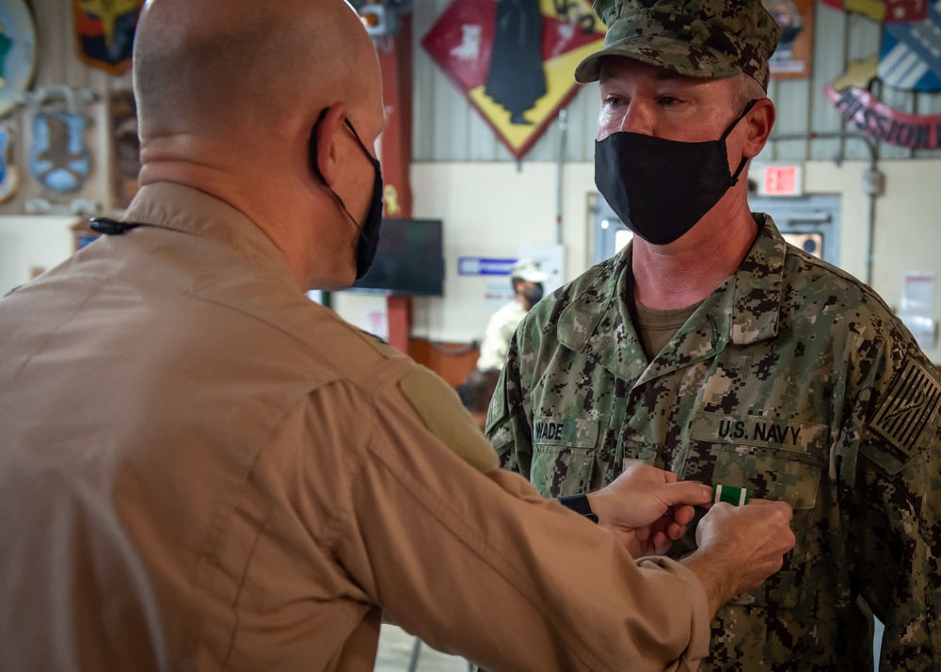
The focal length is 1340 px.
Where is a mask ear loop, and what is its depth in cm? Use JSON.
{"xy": [317, 168], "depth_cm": 98.0}
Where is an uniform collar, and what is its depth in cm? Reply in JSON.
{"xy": [700, 333], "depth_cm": 125.4}
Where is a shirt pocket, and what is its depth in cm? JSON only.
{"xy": [767, 484], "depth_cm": 119.5}
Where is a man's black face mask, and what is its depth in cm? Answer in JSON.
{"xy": [374, 204], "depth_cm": 104.6}
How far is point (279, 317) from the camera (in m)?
0.910
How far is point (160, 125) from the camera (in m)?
0.975
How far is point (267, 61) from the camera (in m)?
0.960
